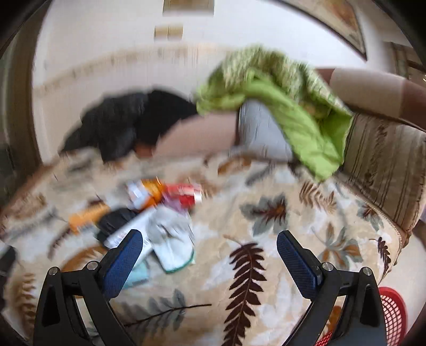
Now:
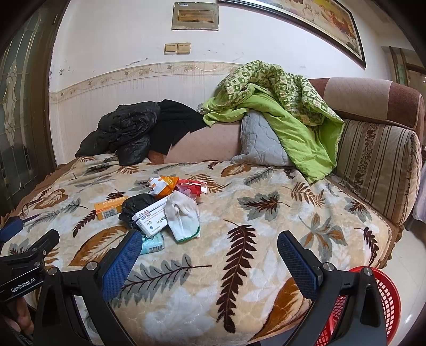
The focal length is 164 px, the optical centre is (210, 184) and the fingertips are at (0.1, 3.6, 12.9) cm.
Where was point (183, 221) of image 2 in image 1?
[173, 245]
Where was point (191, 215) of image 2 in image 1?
[181, 237]
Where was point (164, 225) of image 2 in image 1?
[148, 250]
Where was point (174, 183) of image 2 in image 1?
[161, 192]
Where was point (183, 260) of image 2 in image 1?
[175, 299]
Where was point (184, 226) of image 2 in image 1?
[174, 251]
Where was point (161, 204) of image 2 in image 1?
[143, 221]
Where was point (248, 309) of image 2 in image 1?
out of view
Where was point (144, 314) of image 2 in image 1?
out of view
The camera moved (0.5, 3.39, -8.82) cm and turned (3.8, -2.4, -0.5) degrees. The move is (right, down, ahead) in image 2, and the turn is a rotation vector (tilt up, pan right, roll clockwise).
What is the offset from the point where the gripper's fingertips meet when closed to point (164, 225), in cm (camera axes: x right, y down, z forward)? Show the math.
Match in image 1: (148, 250)
Lens distortion: too large to triangulate
Depth ≈ 30.9 cm
Right of the camera ≈ -9.1 cm
Down from the camera ≈ 8.1 cm
Offset = (right, down, depth) - fingertips = (-9.1, 8.1, 30.9) - (0.1, 3.6, 12.9) = (-9.2, 4.5, 18.0) cm
Between the fingers? no
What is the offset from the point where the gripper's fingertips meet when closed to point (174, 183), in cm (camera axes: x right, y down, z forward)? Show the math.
Match in image 1: (161, 192)
Lens distortion: small
With the camera's turn undone = (161, 192) rotated by (-3.8, 2.4, 0.5) degrees = (168, 202)
Parallax in y = 202 - 183 = 19 px
Pixels from centre = 202 - 184 = 18 px
Depth = (focal length · move down - pixels from centre · move ahead) / parallax = (164 · 3.39 - 18 · (-8.82)) / 19 = (555.96 - (-158.76)) / 19 = 714.72 / 19 = 37.6 cm
Right of the camera = (x - centre x) · depth / focal length = (174 - 210) · 37.6 / 164 = -8.3 cm
Down from the camera = (y - centre y) · depth / focal length = (183 - 184) · 37.6 / 164 = -0.2 cm
Offset = (right, down, depth) - fingertips = (-8.3, -0.2, 37.6) - (0.1, 3.6, 12.9) = (-8.4, -3.8, 24.7) cm
Between the fingers? no
